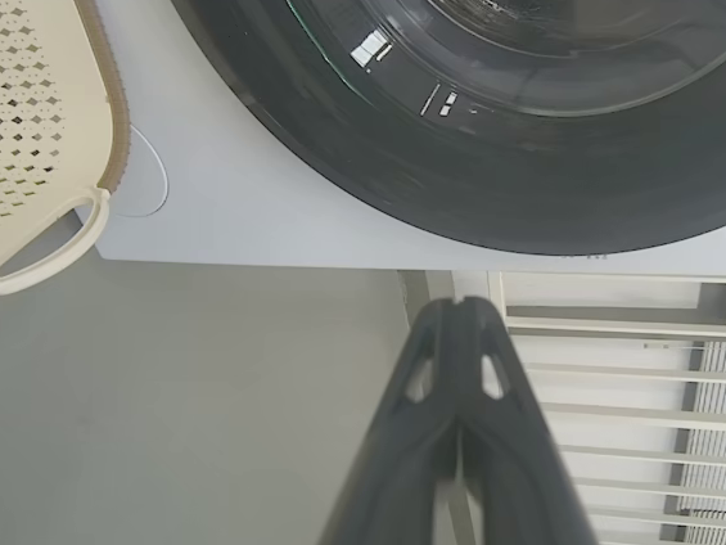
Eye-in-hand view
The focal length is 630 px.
Checking the door at (270,52) against the basket at (64,13), the one with less depth is the door.
Between pixel (112,527) and pixel (271,25), the nearer to the camera turns out to be pixel (271,25).
A straight line from the basket at (64,13) to pixel (626,314) would be 57 inches long.
